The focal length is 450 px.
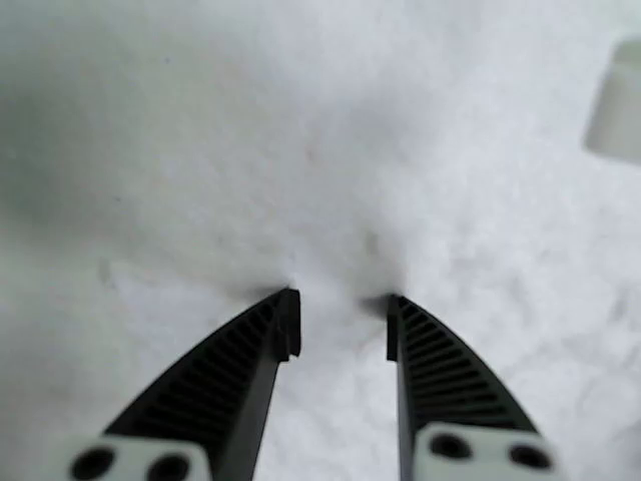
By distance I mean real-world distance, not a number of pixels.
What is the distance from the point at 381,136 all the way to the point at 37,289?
0.122 metres

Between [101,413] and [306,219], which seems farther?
[101,413]

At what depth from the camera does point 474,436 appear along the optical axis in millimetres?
76

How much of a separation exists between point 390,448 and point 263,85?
15.4 centimetres

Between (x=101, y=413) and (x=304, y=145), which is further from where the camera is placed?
(x=101, y=413)

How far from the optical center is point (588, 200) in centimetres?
13.1

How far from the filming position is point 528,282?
14.6 cm

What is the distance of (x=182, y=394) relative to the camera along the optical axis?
3.71 inches

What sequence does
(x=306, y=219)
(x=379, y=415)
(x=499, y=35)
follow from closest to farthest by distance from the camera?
1. (x=499, y=35)
2. (x=306, y=219)
3. (x=379, y=415)

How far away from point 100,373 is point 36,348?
0.079 ft

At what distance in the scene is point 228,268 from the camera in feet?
0.477

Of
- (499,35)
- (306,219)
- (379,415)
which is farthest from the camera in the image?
(379,415)

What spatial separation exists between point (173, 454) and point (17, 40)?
0.347 feet

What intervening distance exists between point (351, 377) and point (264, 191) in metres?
0.080

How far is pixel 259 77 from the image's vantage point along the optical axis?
115 mm

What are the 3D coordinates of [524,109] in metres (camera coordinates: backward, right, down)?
(-0.118, 0.053, -0.034)

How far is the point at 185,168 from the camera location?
0.128 meters

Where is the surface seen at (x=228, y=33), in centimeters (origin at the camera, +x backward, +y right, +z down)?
(-11.0, -2.2, -5.0)

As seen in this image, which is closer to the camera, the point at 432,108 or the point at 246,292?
the point at 432,108

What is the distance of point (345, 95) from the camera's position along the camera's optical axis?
0.384ft

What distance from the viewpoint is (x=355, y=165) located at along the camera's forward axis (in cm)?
12.7

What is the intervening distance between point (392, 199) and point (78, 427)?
6.26 inches

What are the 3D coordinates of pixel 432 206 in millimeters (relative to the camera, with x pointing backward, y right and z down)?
(-133, 33, -10)
